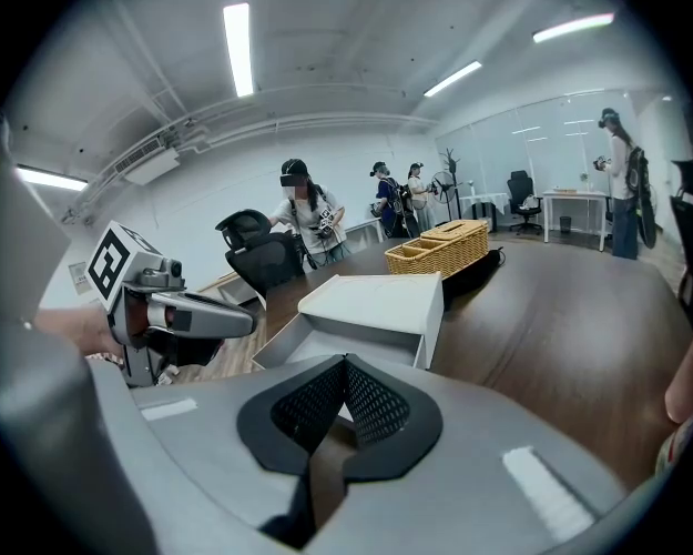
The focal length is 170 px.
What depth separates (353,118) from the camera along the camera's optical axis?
92.33 inches

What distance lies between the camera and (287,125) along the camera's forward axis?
2064 millimetres

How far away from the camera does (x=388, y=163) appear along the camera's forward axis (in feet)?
10.370

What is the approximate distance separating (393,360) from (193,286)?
11.769 feet

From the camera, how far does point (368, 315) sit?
0.795ft

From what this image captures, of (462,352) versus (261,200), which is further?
(261,200)

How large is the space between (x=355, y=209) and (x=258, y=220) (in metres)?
2.734

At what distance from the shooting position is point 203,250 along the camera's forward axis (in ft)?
7.809

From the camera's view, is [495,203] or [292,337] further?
[495,203]

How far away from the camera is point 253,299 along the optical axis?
2844mm

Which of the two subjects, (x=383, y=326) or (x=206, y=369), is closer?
(x=383, y=326)

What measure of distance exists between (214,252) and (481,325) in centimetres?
339.9

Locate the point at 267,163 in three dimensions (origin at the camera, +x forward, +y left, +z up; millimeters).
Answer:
(2432, 1381, 1980)

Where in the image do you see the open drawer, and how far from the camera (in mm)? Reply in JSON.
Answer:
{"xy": [324, 350], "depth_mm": 289}

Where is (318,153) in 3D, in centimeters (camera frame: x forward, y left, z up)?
(267.9, 52.2, 230.6)

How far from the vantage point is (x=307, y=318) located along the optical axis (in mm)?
338

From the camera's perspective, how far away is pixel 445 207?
3.568m

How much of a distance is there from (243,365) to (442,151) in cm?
551.0
